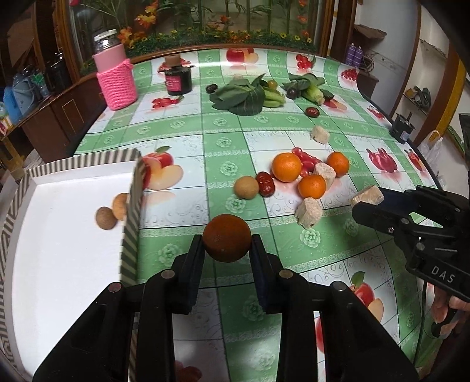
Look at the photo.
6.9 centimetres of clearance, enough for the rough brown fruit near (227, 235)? Yes
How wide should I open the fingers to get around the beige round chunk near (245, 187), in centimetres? ~2.5 centimetres
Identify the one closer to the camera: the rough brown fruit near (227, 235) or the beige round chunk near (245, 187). The rough brown fruit
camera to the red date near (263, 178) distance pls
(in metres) ~0.184 metres
